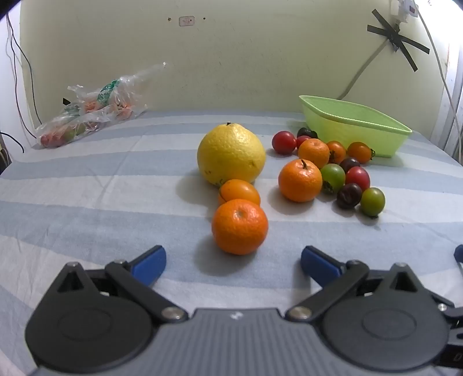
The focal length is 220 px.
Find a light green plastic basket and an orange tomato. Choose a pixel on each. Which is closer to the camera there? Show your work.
Light green plastic basket: at (376, 125), depth ≈ 23.9 cm
Orange tomato: at (239, 191), depth ≈ 17.3 cm
Compare the depths: 17.3 < 23.9
Answer: orange tomato
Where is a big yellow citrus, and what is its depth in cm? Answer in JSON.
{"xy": [231, 153], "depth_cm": 18.7}
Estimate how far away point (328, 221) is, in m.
0.18
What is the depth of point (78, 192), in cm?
21.5
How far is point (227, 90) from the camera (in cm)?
45.7
